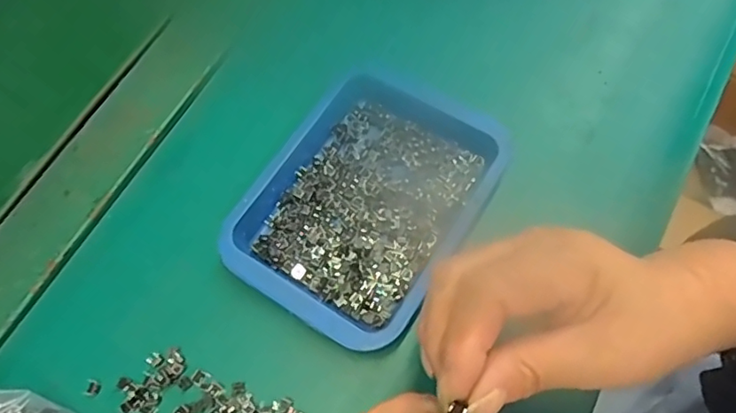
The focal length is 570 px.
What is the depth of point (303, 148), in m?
0.33
